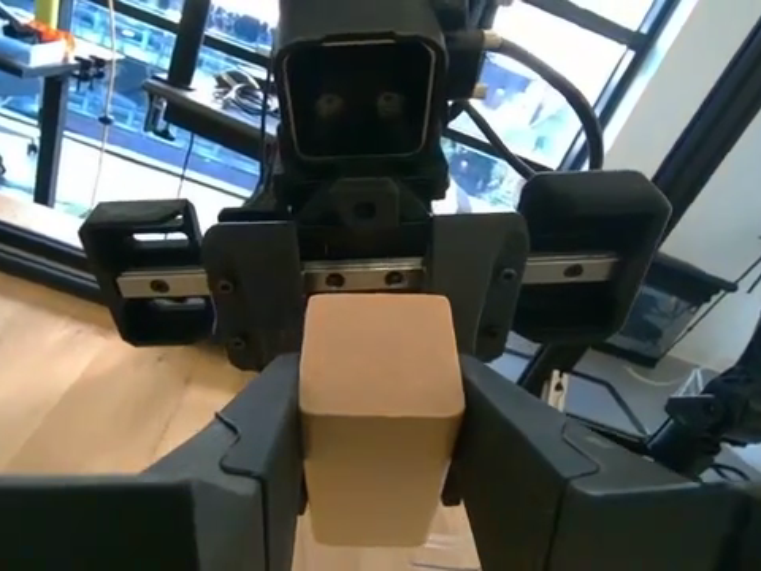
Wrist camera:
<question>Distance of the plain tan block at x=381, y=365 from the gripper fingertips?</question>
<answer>About 17 millimeters</answer>
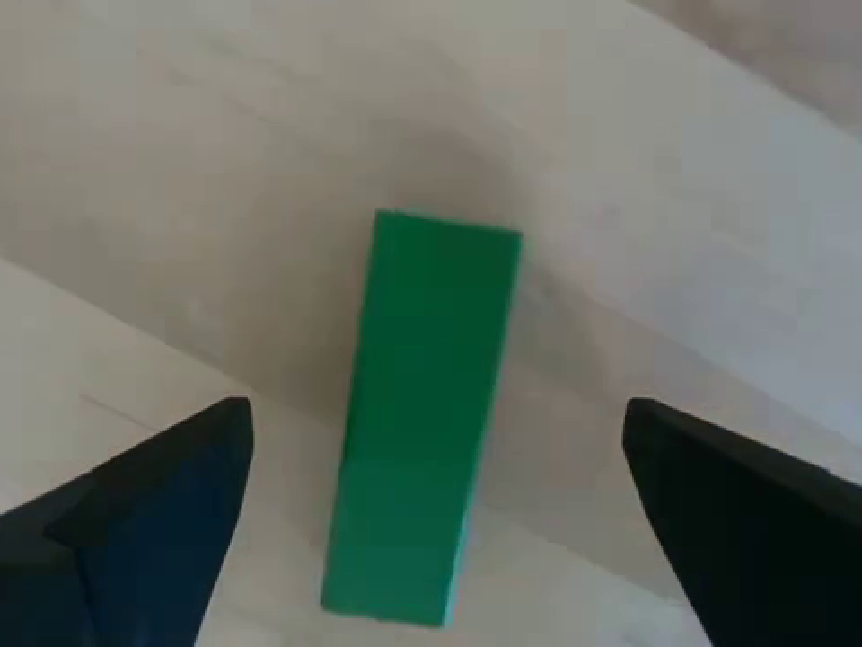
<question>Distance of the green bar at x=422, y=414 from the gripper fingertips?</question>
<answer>About 12 millimeters</answer>
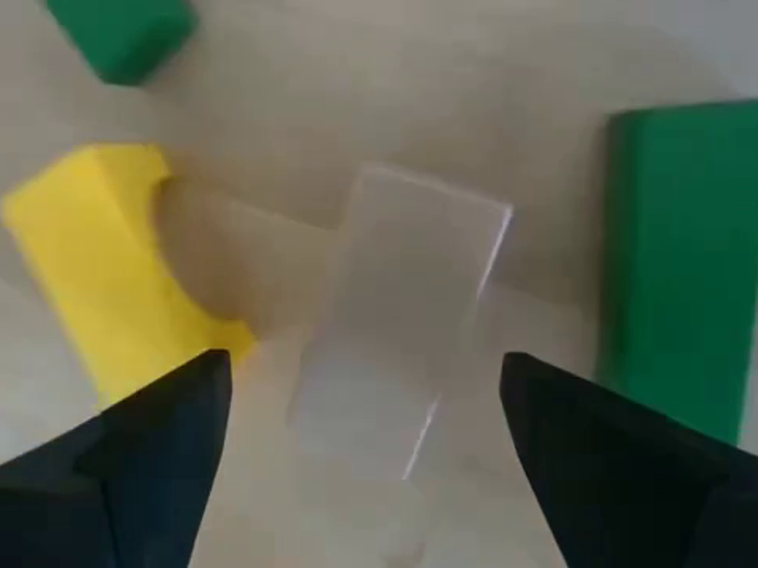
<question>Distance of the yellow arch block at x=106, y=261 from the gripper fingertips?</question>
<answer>About 64 millimeters</answer>
